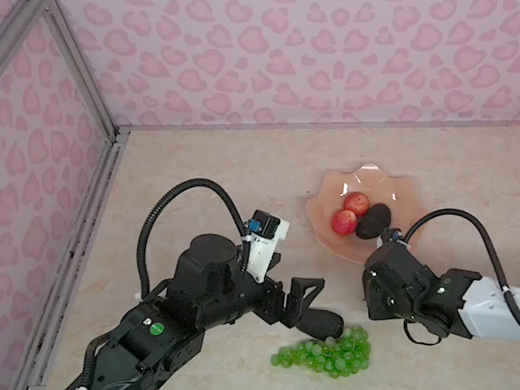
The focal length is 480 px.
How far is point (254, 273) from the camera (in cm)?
66.1
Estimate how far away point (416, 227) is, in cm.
78.7
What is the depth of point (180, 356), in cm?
53.7
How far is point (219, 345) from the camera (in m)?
0.89
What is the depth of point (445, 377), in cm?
84.1
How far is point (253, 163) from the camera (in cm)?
117.2
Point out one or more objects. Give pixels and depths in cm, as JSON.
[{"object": "green grape bunch", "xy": [347, 352], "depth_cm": 81.9}]
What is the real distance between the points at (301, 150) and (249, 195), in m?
0.18
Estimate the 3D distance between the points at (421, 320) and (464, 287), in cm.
7.7
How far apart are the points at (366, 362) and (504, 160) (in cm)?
62.4
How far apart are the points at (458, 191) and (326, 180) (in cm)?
31.0
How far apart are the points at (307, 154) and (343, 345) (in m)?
0.49
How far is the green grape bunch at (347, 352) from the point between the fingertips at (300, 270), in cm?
19.0
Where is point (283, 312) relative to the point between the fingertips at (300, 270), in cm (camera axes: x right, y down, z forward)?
-2.3, 4.1, -8.2
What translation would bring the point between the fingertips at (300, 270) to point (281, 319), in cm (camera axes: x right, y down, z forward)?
-2.5, 5.2, -7.8
